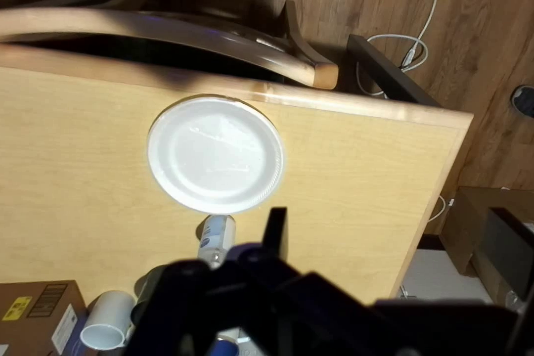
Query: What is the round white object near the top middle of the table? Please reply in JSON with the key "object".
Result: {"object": "plate"}
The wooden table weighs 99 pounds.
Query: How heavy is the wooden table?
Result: 99 pounds
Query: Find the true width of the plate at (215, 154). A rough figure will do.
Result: approx. 223 millimetres
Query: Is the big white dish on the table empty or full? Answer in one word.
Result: Empty
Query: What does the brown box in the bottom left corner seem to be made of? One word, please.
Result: Cardboard
